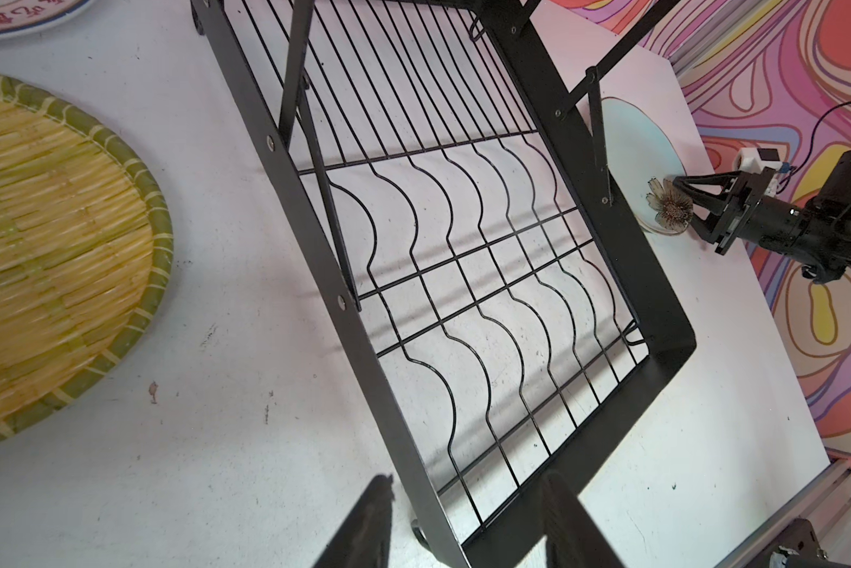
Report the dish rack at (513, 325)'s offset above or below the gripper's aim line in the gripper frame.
Down by 7.7cm
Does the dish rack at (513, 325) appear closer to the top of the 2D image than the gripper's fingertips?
Yes
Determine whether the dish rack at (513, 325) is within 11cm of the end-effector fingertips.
No
